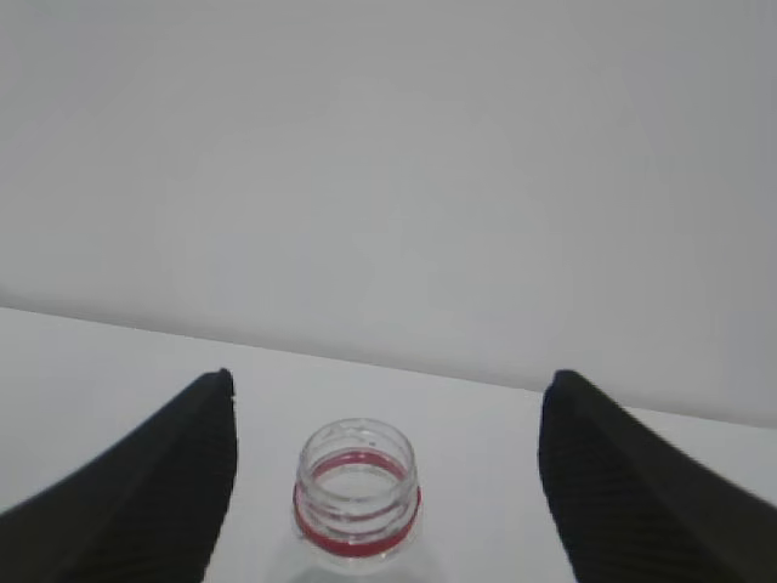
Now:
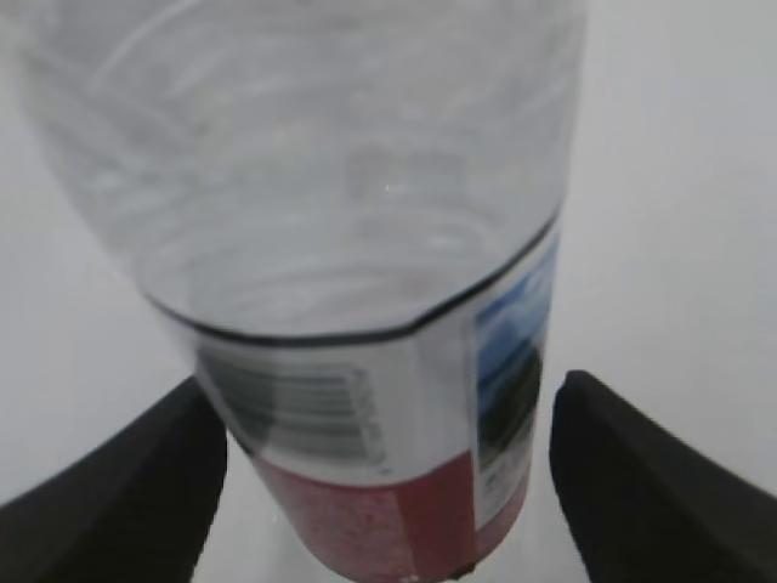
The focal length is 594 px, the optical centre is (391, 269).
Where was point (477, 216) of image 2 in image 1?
out of view
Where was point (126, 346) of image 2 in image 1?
out of view
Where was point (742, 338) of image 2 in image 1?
out of view
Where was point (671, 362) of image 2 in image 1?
out of view
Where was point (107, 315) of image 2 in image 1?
out of view
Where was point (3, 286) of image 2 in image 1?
out of view
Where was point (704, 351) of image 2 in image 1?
out of view
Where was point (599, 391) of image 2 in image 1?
on the gripper
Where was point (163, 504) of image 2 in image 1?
on the gripper
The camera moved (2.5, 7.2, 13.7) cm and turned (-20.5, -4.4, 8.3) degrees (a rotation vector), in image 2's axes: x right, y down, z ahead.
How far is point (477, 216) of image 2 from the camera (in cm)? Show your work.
Match in image 1: out of view, so can't triangulate
Estimated depth ≈ 24.7 cm
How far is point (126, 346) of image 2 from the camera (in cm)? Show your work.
Match in image 1: out of view, so can't triangulate
Estimated depth ≈ 21.8 cm
